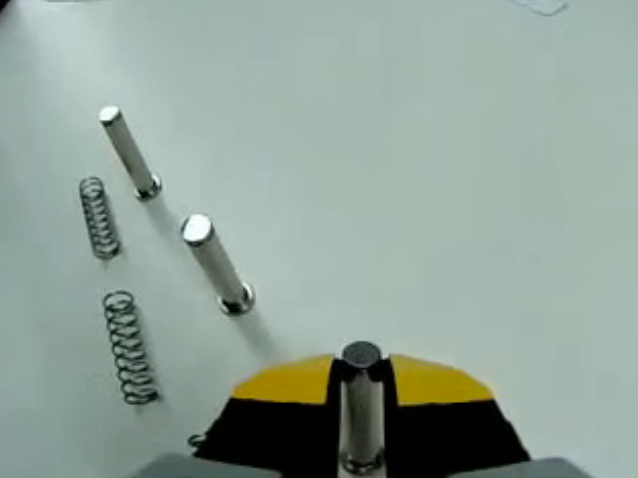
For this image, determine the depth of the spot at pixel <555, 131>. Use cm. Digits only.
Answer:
23.3
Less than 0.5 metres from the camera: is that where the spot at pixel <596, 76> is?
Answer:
Yes.
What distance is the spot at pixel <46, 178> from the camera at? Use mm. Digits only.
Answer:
248
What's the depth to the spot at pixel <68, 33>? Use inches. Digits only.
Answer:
14.5
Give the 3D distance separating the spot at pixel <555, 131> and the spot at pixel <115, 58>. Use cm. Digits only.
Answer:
35.0
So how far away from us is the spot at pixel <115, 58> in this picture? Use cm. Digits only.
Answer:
32.2
